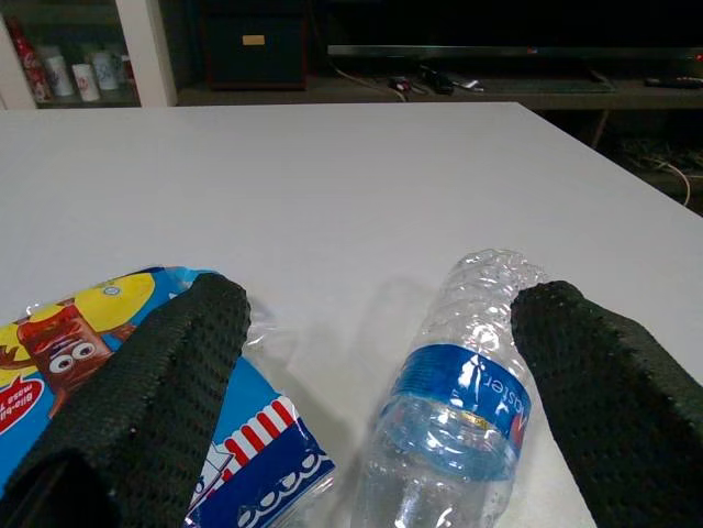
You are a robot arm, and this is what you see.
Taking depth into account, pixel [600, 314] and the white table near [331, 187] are 0.32 m apart.
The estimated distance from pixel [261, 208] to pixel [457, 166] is 0.20 m.
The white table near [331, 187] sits 0.38 m from the camera.
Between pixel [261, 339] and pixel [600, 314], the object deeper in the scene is pixel [261, 339].
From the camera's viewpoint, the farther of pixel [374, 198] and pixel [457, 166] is pixel [457, 166].
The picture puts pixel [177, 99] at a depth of 1.08 m.
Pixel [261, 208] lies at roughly 0.35 m from the camera.
